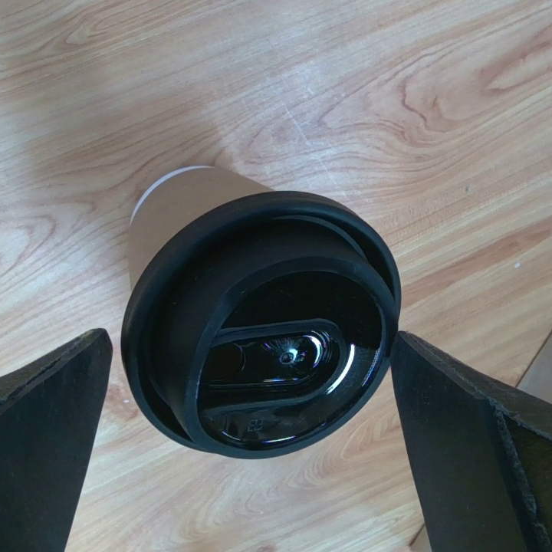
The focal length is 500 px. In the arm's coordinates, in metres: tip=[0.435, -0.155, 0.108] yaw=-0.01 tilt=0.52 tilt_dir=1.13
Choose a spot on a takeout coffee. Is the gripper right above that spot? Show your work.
Takeout coffee: at (261, 327)
Going straight down, the gripper lands at: (249, 344)
Offset right in the image ≈ -0.002 m
Offset up in the image ≈ 0.017 m
Image right, in the arm's axes = (cos(yaw), sin(yaw)) = (cos(-0.01), sin(-0.01)) = (1.000, -0.010)
Image up, in the arm's axes = (-sin(yaw), cos(yaw)) = (0.010, 1.000)
Move = offset right × image right + offset up × image up = -0.002 × (1.000, -0.010) + 0.017 × (0.010, 1.000) = (-0.002, 0.017) m
Target = tip + move = (0.435, -0.155) + (-0.002, 0.017) = (0.433, -0.138) m
Length of the move = √((-0.002)² + 0.017²) = 0.017 m
Lined up (within 0.02 m)? 0.017 < 0.02, so yes
